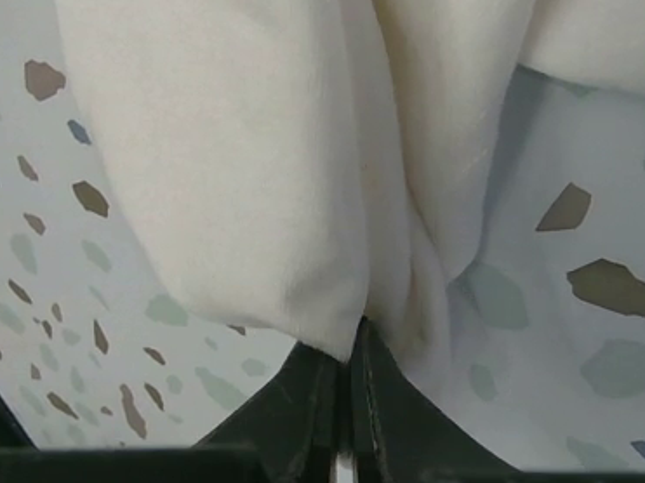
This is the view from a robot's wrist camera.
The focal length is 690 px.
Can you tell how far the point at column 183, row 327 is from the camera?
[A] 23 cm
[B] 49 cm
A
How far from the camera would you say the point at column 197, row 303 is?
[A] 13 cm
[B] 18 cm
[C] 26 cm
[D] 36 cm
A
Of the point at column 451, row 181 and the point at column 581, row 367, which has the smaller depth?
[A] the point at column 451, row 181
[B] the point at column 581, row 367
A
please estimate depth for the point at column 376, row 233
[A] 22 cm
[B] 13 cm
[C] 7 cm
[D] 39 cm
B
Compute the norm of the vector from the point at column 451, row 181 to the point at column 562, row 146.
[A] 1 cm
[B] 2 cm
B
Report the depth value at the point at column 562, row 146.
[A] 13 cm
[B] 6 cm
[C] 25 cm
A
